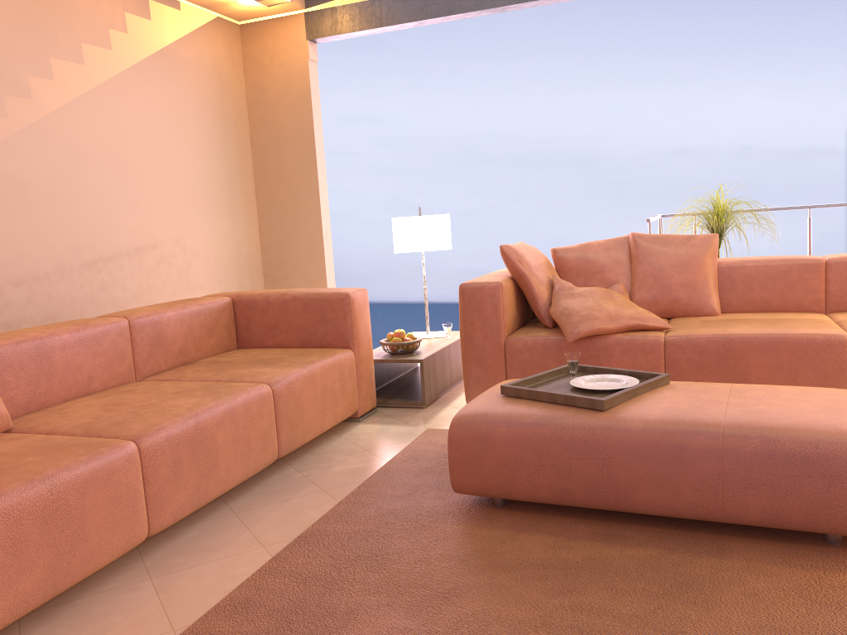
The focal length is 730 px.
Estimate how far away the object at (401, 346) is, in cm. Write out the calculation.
Edges: (380, 341), (422, 341)
True span ≈ 23.5 cm
Span in pixels = 422 − 380 = 42 px
Distance from the camera = focal length × true span ÷ span in pixels = 730 × 23.5 ÷ 42 = 408.5 cm
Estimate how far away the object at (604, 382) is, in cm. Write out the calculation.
Edges: (569, 382), (639, 381)
True span ≈ 24.7 cm
Span in pixels = √((639 − 569)² + (382 − 381)²) = 70 px
Distance from the camera = focal length × true span ÷ span in pixels = 730 × 24.7 ÷ 70 = 257.6 cm
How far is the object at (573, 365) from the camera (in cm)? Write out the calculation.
Edges: (572, 352), (573, 376)
True span ≈ 9.0 cm
Span in pixels = √((573 − 572)² + (376 − 352)²) = 24 px
Distance from the camera = focal length × true span ÷ span in pixels = 730 × 9.0 ÷ 24 = 273.8 cm
